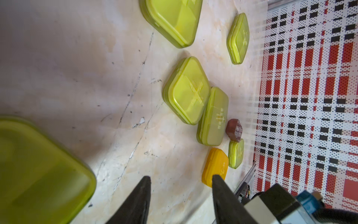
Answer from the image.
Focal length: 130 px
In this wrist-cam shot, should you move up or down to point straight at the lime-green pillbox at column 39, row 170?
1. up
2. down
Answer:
1
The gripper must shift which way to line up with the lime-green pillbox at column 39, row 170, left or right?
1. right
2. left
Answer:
2
